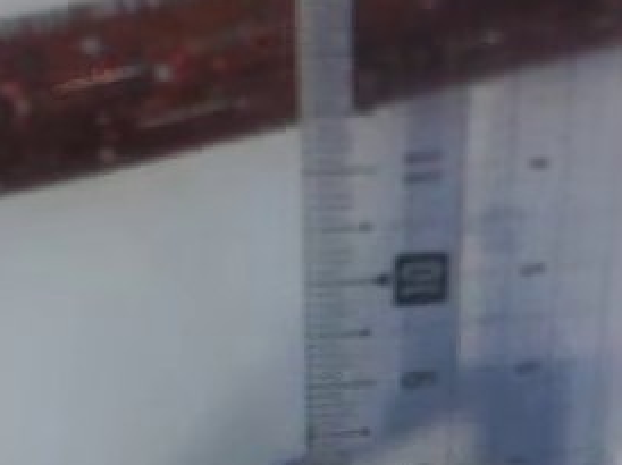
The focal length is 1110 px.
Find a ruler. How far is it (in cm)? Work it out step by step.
Pixel: (459, 207)
Edges: (307, 299), (607, 299)
Apparent span = 607 - 307 = 300 px
Physical span ~ 3.3 cm
Depth = focal length * physical span / apparent span = 1110 * 3.3 / 300 = 12.2 cm
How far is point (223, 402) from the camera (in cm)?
11.6
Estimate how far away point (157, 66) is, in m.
0.10
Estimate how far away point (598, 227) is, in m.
0.12
